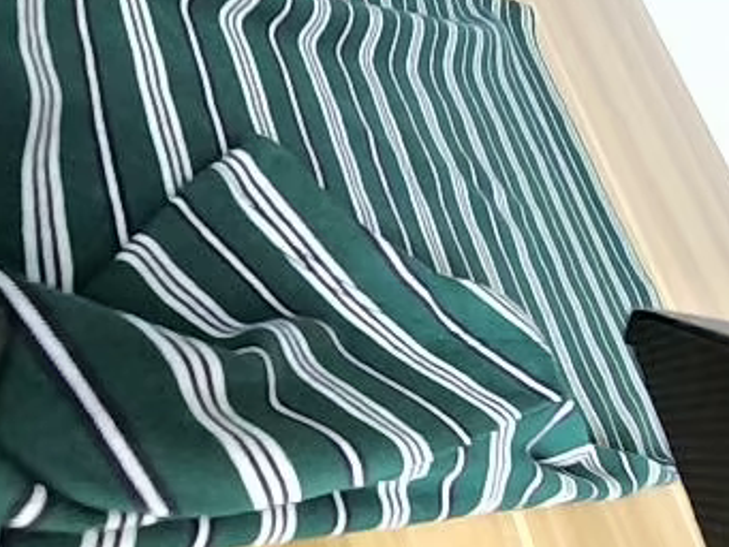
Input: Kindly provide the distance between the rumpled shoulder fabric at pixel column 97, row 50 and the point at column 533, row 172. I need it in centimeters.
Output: 26.3 centimeters
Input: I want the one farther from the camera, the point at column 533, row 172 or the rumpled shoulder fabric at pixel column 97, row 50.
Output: the point at column 533, row 172
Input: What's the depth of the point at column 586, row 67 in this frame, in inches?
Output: 20.7 inches
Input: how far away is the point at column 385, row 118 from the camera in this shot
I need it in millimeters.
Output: 277 millimeters
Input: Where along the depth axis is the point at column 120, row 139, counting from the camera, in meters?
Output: 0.159 meters
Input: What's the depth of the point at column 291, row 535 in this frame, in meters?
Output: 0.152 meters
